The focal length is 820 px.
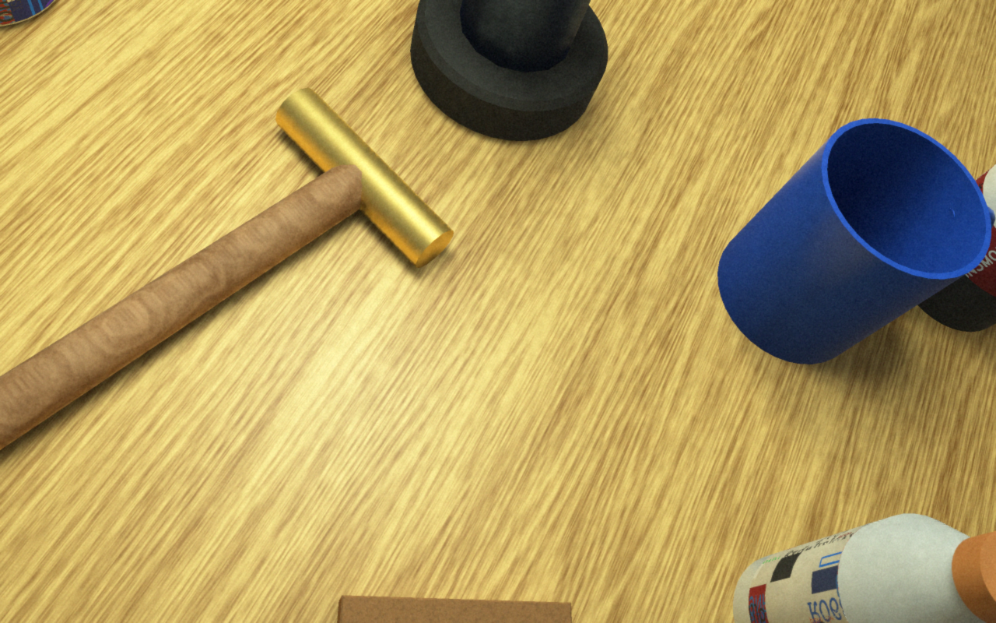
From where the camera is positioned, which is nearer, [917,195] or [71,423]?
[71,423]

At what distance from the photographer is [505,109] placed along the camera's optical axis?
45.1 cm

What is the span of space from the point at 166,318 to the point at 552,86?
0.240 meters

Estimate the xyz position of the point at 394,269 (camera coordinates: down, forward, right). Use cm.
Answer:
(-2.2, 42.6, -5.4)

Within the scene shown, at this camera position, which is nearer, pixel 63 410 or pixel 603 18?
pixel 63 410

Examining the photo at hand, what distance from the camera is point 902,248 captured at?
0.449 metres

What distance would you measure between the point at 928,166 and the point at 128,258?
40.3 cm

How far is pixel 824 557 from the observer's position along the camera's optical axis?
0.332 m

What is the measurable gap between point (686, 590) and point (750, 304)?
15.5 cm

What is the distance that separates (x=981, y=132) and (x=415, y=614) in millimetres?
519

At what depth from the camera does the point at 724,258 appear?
0.471m

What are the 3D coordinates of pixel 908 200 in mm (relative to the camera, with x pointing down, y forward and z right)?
(-59, 437, 220)

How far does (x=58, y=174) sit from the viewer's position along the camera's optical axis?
40.5 centimetres

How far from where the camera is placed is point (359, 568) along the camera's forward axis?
0.358m

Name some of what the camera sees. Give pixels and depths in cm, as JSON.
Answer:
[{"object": "mug", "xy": [826, 269], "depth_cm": 39.0}]

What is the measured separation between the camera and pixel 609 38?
0.536 metres

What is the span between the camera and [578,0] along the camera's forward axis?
41.9 centimetres

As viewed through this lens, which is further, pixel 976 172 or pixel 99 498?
pixel 976 172
